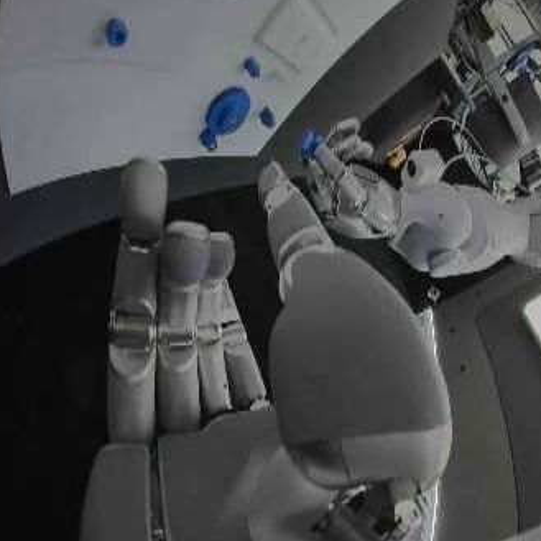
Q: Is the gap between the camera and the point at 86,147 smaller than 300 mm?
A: yes
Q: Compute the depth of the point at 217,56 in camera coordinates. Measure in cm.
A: 17.5 cm
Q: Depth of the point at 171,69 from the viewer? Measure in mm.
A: 156 mm
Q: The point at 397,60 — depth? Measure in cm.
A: 36.5 cm
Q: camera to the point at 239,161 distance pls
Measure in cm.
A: 41.2 cm
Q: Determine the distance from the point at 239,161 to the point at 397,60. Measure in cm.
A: 40.4 cm
